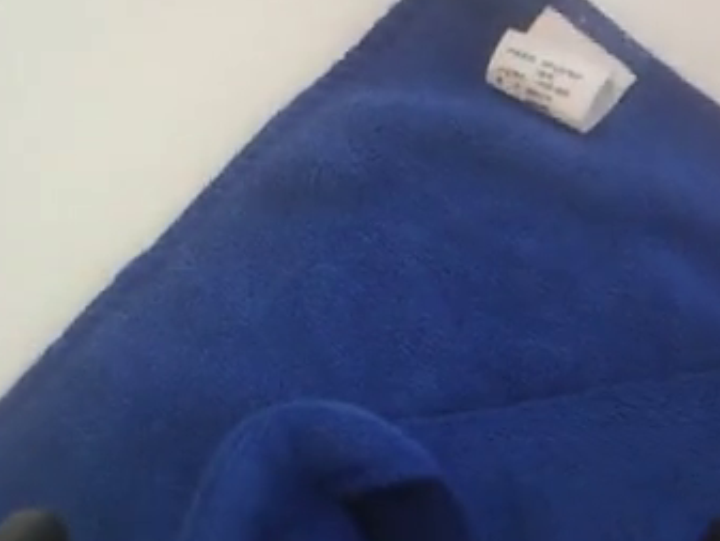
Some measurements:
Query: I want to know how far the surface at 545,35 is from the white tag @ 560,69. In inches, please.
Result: 0.4 inches
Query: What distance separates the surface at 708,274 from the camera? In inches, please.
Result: 8.3 inches
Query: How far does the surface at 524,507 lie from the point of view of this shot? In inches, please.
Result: 8.0 inches
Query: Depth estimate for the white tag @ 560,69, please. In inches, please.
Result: 9.1 inches
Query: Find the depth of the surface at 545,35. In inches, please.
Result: 9.3 inches
